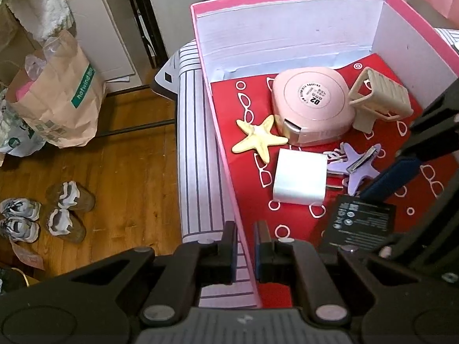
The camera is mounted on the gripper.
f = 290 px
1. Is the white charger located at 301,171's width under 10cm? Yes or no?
yes
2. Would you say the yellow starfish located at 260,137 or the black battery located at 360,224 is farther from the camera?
yellow starfish
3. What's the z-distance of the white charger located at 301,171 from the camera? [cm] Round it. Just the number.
23
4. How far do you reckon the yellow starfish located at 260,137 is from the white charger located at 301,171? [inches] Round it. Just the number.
2
